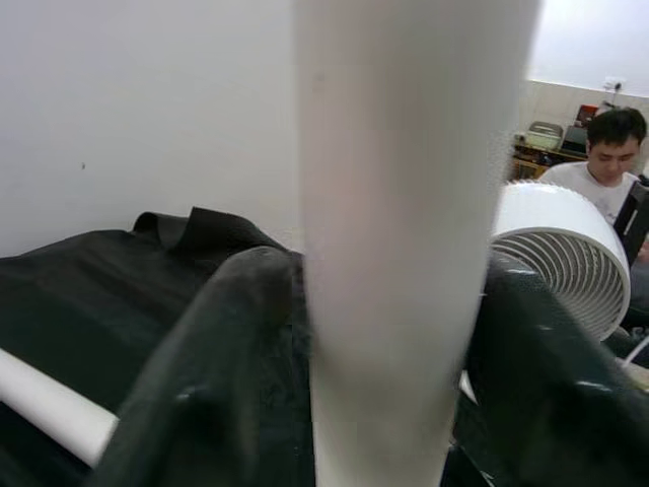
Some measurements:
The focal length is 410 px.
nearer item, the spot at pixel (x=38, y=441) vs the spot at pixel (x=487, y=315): the spot at pixel (x=487, y=315)
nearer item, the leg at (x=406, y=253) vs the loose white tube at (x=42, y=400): the leg
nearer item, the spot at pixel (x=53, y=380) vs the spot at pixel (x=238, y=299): the spot at pixel (x=238, y=299)
